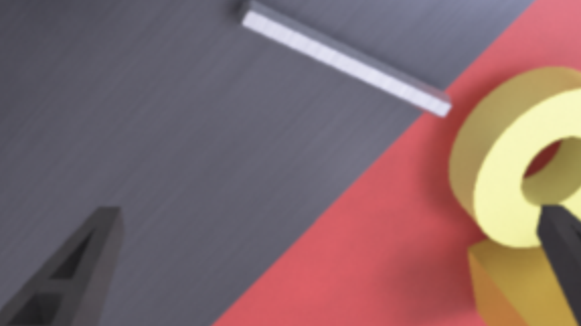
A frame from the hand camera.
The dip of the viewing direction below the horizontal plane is 53°.
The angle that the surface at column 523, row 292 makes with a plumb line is 0°.
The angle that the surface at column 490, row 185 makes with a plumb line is 90°.
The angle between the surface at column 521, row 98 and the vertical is 0°.
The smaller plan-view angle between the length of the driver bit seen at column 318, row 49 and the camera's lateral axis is 31°.
